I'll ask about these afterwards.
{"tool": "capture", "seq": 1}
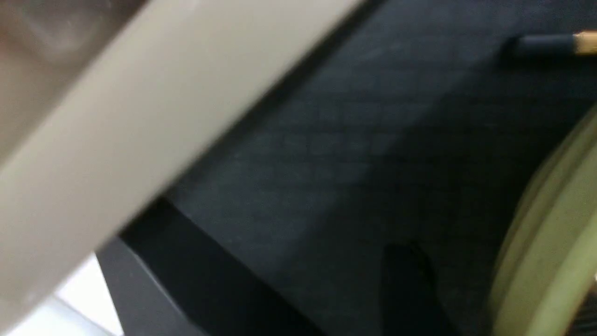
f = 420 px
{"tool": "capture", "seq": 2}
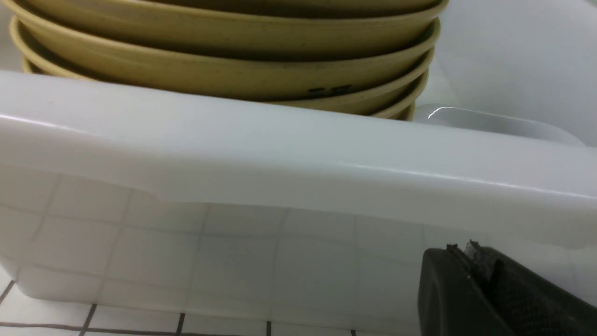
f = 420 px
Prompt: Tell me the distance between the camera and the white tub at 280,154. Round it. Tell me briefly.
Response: 9cm, roughly.

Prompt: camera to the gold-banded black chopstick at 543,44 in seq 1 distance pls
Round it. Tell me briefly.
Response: 14cm or so.

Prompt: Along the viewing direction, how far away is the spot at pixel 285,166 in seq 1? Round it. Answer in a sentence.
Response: The depth is 15cm.

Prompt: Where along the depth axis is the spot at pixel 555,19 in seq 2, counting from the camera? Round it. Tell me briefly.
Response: Somewhere near 32cm.

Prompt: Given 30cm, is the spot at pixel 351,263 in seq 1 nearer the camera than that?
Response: Yes.

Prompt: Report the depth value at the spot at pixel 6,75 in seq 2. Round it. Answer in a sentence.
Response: That's 10cm.

